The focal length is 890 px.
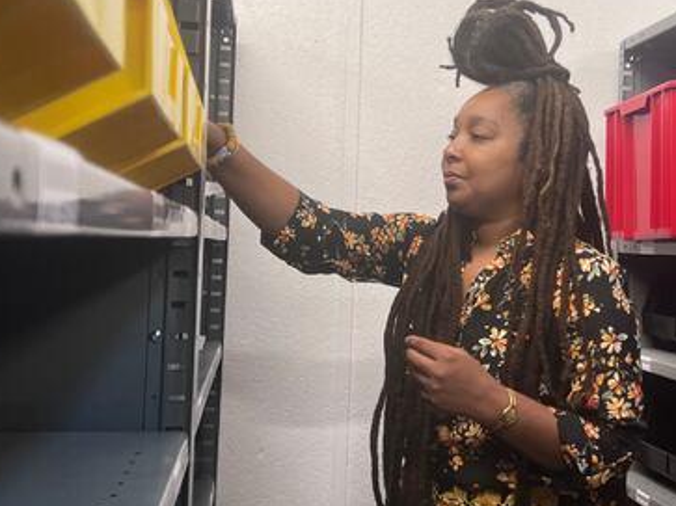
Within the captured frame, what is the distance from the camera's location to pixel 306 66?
239 cm

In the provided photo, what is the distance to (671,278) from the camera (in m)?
2.33

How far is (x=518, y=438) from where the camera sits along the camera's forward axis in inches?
51.5

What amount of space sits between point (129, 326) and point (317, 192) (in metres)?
1.29

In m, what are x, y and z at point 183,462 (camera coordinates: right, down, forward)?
(-0.18, 0.25, 1.09)

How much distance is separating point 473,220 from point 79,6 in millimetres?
1306

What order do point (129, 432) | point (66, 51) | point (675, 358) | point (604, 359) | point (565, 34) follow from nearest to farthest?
point (66, 51)
point (129, 432)
point (604, 359)
point (675, 358)
point (565, 34)

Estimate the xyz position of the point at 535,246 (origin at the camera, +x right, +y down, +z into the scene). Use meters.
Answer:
(0.33, -0.01, 1.47)

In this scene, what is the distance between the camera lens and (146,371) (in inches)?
45.6

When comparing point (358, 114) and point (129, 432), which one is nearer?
point (129, 432)

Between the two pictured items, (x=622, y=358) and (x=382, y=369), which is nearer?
(x=622, y=358)

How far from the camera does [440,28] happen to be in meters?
2.43

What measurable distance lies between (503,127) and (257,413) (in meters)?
1.16

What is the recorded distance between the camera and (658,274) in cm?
236

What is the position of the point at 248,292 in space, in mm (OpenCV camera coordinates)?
(-234, 105, 2363)

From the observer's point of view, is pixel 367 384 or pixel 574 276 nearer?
pixel 574 276

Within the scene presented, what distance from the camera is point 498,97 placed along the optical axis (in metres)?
1.56

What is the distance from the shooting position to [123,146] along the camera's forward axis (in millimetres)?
699

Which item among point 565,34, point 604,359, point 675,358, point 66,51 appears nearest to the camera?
point 66,51

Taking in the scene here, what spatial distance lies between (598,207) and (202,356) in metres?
0.82

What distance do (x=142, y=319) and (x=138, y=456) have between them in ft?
0.61

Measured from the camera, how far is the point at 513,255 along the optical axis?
148cm

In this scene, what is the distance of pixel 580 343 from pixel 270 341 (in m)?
1.13
